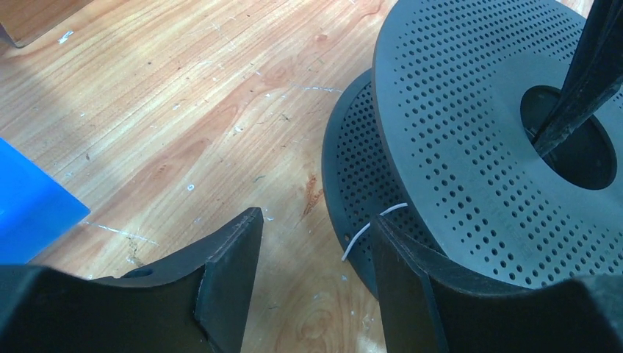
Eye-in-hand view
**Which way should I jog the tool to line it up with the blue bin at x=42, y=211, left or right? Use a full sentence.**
The side of the gripper that the blue bin is on is the left.

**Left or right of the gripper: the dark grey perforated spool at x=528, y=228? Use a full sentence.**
With the gripper as reference, the dark grey perforated spool at x=528, y=228 sits to the right.

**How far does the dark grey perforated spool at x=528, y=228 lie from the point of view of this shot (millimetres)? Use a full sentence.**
From where the picture was taken, the dark grey perforated spool at x=528, y=228 is about 112mm away.

